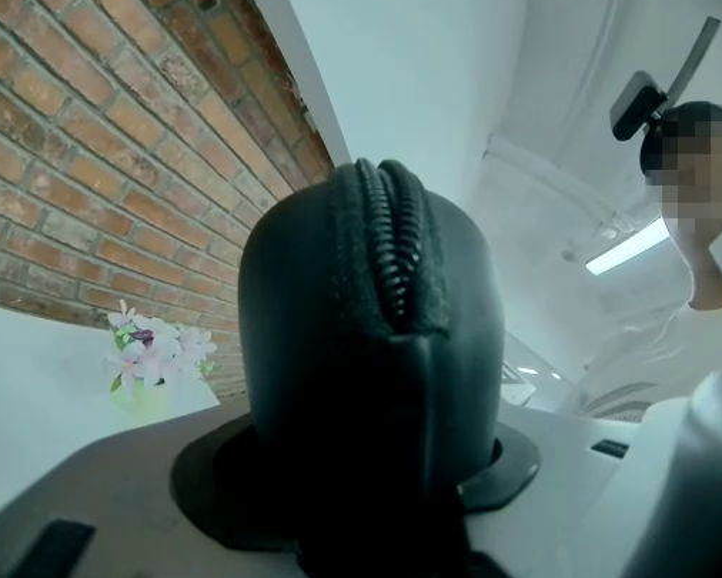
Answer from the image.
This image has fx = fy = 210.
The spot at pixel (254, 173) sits 0.465 metres from the camera.
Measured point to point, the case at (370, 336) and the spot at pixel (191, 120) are 0.510 metres apart.
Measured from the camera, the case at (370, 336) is 0.065 metres away.
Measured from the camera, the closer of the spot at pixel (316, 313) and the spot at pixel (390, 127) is the spot at pixel (316, 313).
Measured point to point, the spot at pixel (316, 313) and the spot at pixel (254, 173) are 0.554 metres apart.
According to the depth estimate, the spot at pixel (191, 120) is 0.279 metres from the camera.
